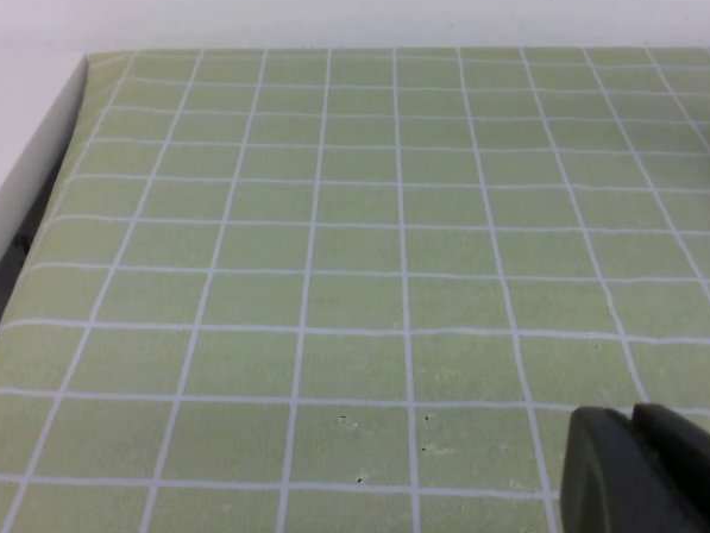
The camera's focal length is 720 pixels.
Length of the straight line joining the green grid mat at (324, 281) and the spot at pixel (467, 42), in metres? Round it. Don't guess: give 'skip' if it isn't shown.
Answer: 0.39
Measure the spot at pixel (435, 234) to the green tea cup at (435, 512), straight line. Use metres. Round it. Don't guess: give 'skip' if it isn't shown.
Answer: skip
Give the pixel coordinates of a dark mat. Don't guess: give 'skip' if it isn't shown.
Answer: skip
